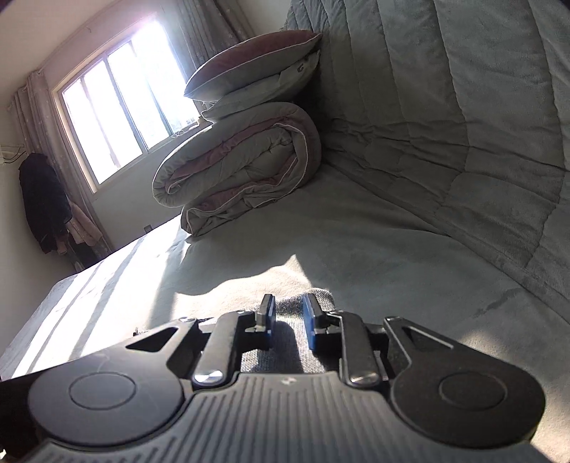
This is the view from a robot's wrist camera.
### What distance separates point x=116, y=81 from point x=283, y=58 (mm)?
~2269 mm

### Work out how far point x=283, y=58 is from the camera's viewpoint. Use mm.
~603 mm

### How far is point x=428, y=185 to point x=459, y=134 (mm)?
~81 mm

